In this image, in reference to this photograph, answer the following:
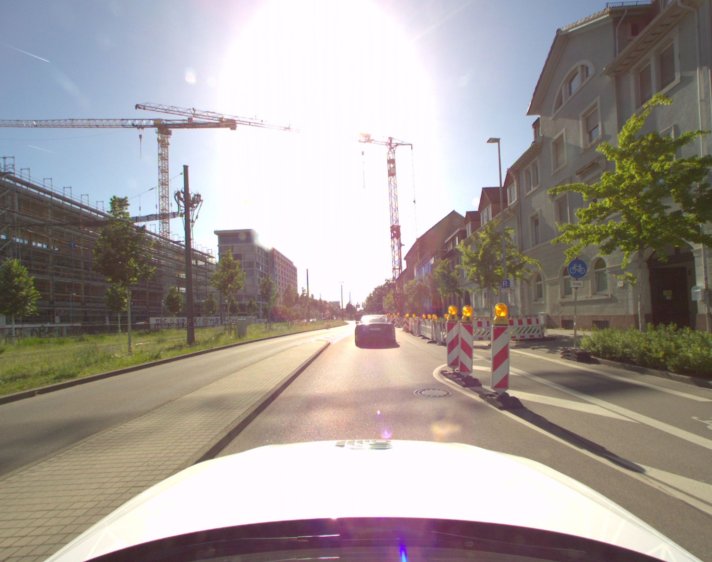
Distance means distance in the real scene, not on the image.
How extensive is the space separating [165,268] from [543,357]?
84.1 m

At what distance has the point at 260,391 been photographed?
6147mm

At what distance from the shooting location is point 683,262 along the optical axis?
14.2 meters

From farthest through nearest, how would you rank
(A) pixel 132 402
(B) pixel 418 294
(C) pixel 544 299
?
(B) pixel 418 294
(C) pixel 544 299
(A) pixel 132 402

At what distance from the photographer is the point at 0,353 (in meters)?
18.7

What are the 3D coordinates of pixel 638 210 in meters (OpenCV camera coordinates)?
(7.43, -1.79, 9.10)

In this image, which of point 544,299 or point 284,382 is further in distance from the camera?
point 544,299

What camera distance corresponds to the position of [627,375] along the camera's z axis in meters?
7.32

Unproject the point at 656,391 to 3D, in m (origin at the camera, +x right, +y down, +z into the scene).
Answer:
(5.30, 1.94, 5.85)

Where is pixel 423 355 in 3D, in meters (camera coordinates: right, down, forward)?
(2.27, 2.51, 11.38)

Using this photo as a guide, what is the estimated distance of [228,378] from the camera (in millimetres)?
7588

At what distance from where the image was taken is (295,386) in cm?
695

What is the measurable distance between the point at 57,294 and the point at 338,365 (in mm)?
66316

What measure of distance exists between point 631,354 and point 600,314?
8923 millimetres

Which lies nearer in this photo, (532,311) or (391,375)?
(391,375)

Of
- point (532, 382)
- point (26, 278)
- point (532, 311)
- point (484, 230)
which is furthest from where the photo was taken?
point (26, 278)

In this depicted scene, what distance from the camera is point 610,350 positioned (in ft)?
29.7

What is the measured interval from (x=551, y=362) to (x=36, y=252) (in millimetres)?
62973

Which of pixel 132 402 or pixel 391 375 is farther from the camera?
pixel 391 375

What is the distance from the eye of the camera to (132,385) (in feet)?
24.9

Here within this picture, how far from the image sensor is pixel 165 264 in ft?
258

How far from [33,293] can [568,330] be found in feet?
113

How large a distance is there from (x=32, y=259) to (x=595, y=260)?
62.2 meters
